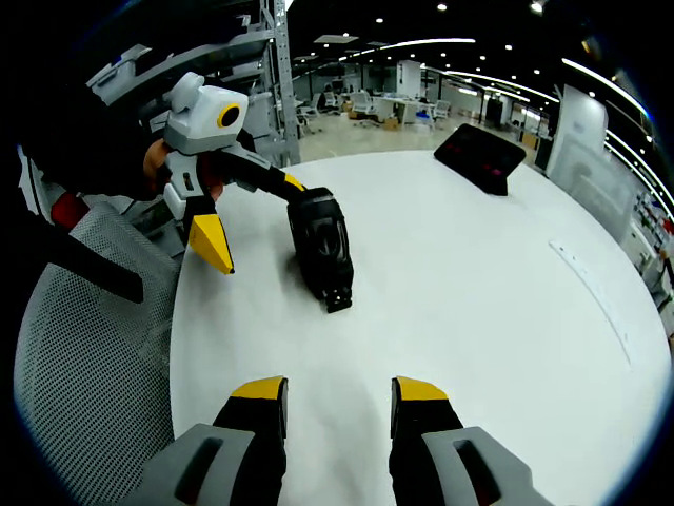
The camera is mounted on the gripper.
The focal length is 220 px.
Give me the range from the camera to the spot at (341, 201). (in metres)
about 0.336 m
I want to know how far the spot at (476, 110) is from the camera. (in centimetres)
about 371.0 cm
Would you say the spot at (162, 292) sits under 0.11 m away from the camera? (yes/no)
no
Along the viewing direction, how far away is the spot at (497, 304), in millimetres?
about 195 mm
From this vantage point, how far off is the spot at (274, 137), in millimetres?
about 976 mm
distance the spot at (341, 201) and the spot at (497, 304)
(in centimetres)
about 26.0 cm
